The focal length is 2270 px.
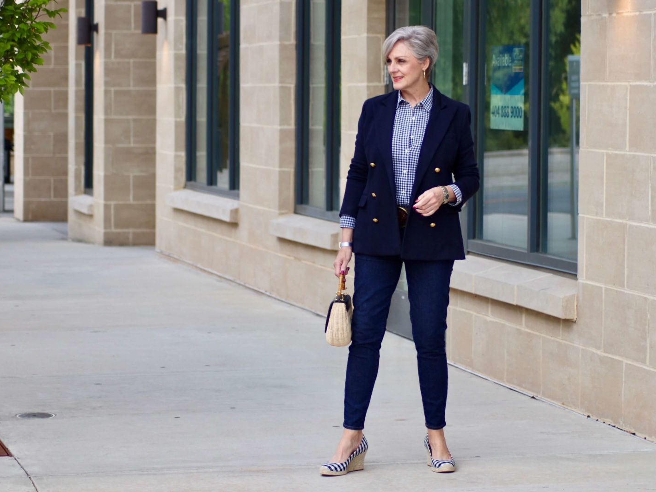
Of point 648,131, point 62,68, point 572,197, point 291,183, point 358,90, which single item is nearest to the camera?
point 648,131

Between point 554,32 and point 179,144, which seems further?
point 179,144

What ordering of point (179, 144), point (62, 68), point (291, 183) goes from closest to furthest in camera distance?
point (291, 183) → point (179, 144) → point (62, 68)

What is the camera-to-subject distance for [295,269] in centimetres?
2015

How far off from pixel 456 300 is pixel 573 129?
2.24 metres

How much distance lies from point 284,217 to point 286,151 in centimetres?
62

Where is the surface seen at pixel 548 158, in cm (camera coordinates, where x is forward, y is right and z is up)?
(1359, 132, 53)

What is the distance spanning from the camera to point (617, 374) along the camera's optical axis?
11.6m

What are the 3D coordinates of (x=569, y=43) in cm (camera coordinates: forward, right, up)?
(1304, 139, 117)

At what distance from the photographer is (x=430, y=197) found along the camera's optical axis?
30.6 ft

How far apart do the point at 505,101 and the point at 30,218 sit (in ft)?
86.3

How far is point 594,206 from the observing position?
1191 centimetres

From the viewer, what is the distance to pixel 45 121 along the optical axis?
39.6 m

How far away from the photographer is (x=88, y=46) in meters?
33.7

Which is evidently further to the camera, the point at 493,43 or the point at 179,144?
the point at 179,144

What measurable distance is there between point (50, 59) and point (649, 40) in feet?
94.4

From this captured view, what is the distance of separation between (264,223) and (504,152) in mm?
7257

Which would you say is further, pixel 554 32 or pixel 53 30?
pixel 53 30

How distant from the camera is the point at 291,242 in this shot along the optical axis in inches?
796

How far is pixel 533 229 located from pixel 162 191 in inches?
561

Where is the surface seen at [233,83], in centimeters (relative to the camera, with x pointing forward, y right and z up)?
(2373, -99, 171)

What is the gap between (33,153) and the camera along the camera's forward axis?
39763mm

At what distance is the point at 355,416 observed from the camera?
977 cm
